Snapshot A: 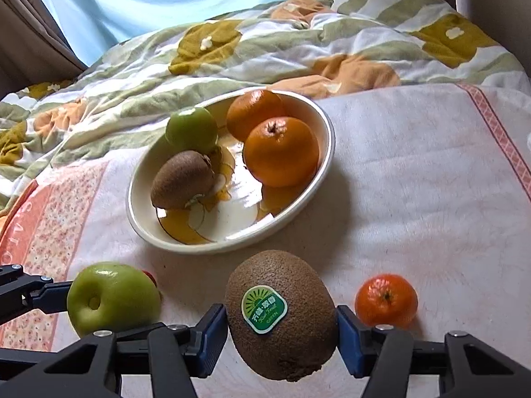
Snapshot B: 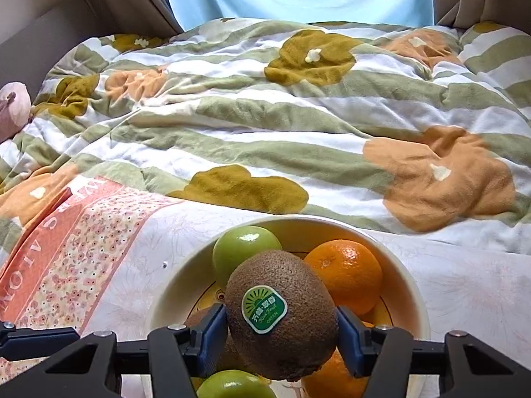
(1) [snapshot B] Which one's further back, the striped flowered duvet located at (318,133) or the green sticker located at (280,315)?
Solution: The striped flowered duvet
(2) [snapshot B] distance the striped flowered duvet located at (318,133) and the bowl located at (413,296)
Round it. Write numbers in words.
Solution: Nineteen inches
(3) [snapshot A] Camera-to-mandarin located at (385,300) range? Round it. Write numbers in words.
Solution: Seven inches
